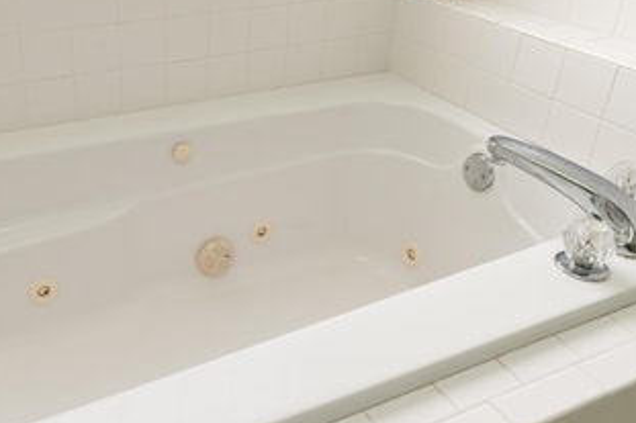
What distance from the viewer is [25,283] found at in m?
1.56

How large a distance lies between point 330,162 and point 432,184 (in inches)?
12.1

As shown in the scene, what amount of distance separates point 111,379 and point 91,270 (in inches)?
11.5

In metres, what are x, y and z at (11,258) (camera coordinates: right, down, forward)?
(-0.79, 0.13, 1.52)

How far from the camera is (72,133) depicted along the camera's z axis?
5.30 feet

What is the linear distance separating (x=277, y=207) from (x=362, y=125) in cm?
38

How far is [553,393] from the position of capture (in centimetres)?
108

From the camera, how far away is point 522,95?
1.79 meters

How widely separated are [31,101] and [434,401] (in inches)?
47.8

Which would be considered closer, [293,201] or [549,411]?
[549,411]

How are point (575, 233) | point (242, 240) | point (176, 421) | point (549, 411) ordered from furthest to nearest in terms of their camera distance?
point (242, 240), point (575, 233), point (549, 411), point (176, 421)

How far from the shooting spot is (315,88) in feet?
6.71

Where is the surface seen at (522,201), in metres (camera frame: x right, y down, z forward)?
(0.50, -0.04, 1.74)

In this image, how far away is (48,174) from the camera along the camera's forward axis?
1.57 m

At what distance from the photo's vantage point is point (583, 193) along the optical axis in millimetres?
1345

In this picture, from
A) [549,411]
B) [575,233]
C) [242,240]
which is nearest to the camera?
[549,411]

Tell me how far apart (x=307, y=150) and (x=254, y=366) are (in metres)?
1.08

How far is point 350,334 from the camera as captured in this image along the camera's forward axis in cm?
109

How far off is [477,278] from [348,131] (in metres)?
0.87

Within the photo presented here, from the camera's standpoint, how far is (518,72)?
178 cm

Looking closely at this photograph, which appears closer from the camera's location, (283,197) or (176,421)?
(176,421)

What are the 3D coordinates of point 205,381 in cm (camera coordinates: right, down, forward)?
(-17, 25, 96)

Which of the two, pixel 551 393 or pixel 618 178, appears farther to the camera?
pixel 618 178
